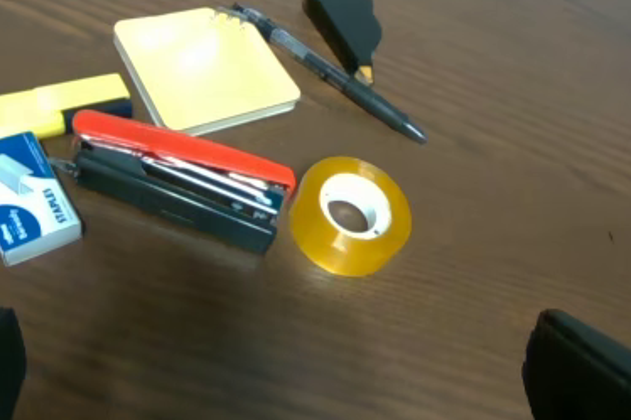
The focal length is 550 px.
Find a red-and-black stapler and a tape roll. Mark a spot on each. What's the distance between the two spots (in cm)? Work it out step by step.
Red-and-black stapler: pixel (196, 183), depth: about 24.2 cm
Tape roll: pixel (351, 252), depth: about 24.3 cm
Difference across the image: about 7.5 cm
Depth difference = 24.3 - 24.2 = 0.1 cm
Total distance = sqrt(difference across the image^2 + depth difference^2) = sqrt(7.5^2 + 0.1^2) = 7.5 cm
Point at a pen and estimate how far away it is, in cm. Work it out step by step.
Location: (365, 98)
Edges: (234, 6), (426, 140)
Size in pixels = sqrt((426 - 234)^2 + (140 - 6)^2) = 234 px
Actual size: about 14.5 cm
Depth = focal length * actual size / size in pixels = 550 * 14.5 / 234 = 34.1 cm
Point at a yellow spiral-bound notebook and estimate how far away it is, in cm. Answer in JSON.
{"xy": [211, 78], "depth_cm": 29.4}
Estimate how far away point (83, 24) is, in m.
0.310
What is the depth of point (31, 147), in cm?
23.4
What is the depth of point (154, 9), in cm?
33.4
